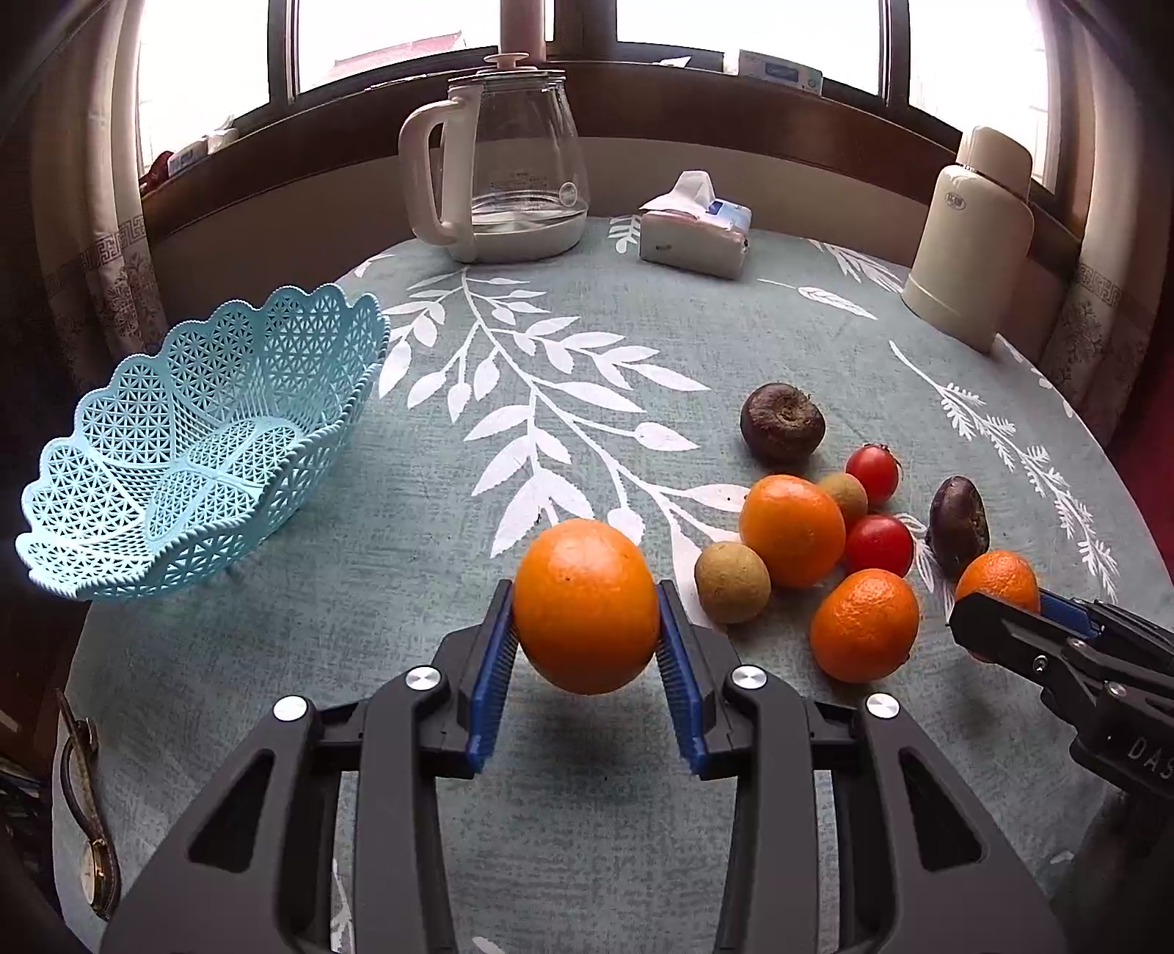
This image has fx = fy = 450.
Counting pixel columns from the left edge, does the basket @ <197, 456> come after the middle column? No.
If a ripple spread out evenly in all directions from the camera, which object would it pass second, the orange @ <585, 605> or the kettle @ <507, 161>? The kettle.
Moving at the same steady speed straight from the camera, which could the gripper reach last, the orange @ <585, 605> or the kettle @ <507, 161>? The kettle.
